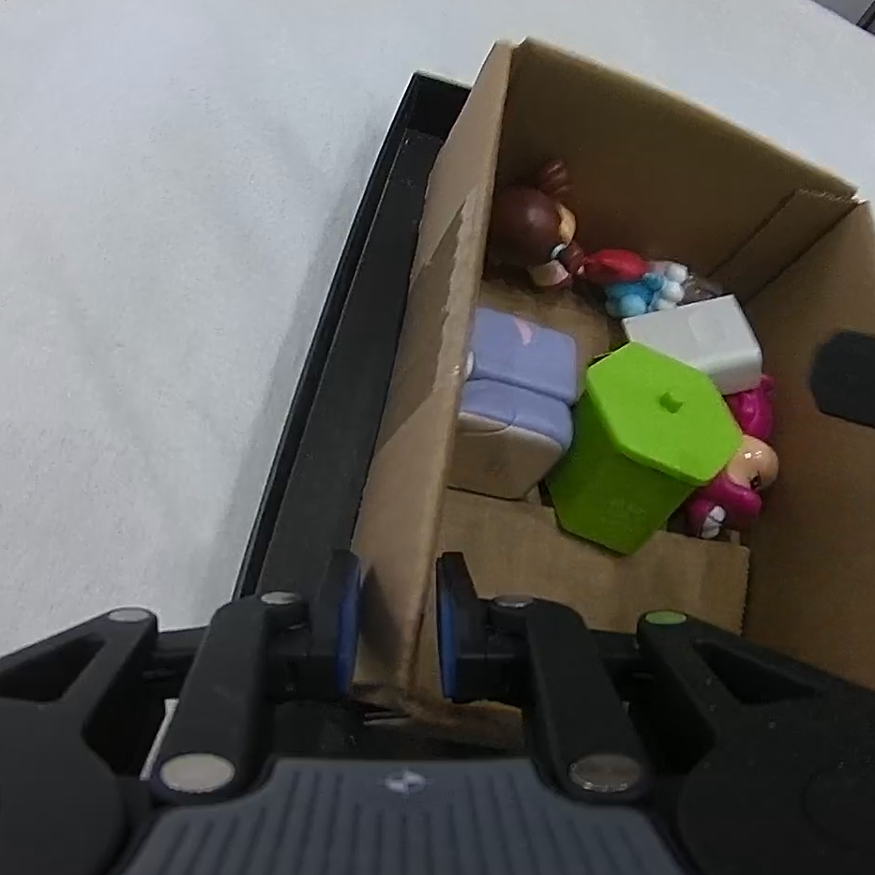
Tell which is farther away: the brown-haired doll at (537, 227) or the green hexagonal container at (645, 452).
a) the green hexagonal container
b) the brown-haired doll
b
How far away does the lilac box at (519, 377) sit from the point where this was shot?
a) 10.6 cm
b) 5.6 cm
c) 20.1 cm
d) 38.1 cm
c
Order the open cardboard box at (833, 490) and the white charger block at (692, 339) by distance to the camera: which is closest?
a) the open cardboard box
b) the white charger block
a
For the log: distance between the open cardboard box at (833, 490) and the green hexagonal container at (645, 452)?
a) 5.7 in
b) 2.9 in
b
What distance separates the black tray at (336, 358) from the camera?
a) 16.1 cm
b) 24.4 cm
b
